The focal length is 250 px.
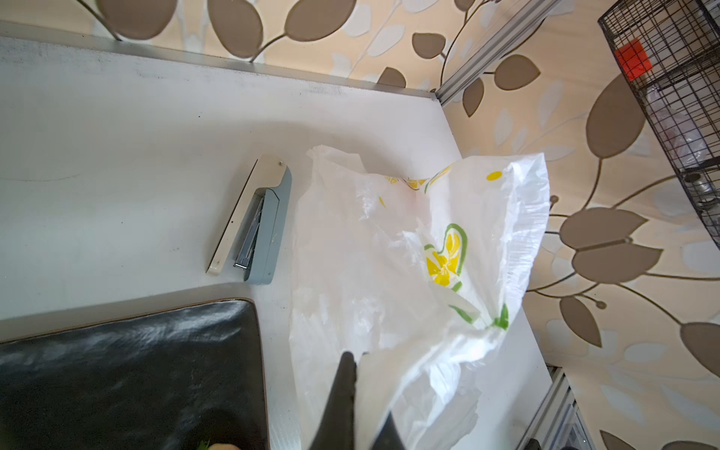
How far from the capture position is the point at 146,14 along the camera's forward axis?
0.302m

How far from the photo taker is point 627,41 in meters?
0.366

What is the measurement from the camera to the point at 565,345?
0.606m

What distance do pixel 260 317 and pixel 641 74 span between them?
60.9 centimetres

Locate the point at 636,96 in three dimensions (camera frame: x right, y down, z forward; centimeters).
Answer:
(40.7, -17.7, 36.9)

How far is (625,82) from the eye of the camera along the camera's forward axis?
454 millimetres

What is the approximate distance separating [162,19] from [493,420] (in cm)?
75.4

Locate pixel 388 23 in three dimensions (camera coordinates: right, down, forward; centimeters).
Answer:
(5.1, -32.9, 43.9)

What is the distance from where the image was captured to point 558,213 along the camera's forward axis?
22.40 inches

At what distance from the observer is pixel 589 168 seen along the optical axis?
20.24 inches

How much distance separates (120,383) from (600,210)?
0.772 m

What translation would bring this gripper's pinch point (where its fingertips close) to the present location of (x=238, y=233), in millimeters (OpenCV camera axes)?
(-134, -42, 185)

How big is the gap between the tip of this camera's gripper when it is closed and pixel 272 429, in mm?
251

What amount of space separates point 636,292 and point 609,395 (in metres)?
0.238

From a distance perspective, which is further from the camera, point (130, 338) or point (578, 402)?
point (578, 402)

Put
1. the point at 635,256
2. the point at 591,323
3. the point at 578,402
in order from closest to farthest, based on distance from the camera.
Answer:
the point at 635,256
the point at 591,323
the point at 578,402

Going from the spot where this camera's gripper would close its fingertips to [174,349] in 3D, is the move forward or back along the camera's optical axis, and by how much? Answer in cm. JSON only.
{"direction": "forward", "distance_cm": 14.0}

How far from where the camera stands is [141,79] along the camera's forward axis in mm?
301

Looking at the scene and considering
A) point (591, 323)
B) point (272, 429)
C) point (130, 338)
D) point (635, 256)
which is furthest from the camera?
point (591, 323)

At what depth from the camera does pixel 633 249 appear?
486mm

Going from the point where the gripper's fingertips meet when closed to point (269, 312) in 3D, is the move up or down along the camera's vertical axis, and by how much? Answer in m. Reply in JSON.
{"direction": "down", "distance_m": 0.047}

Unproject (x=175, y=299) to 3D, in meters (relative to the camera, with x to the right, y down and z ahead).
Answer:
(-0.189, 0.071, 0.257)

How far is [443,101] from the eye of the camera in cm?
70.1

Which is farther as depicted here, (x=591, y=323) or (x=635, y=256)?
(x=591, y=323)

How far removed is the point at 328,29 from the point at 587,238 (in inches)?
25.26

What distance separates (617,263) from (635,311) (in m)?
0.094

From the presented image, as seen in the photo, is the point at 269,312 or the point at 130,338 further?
the point at 269,312
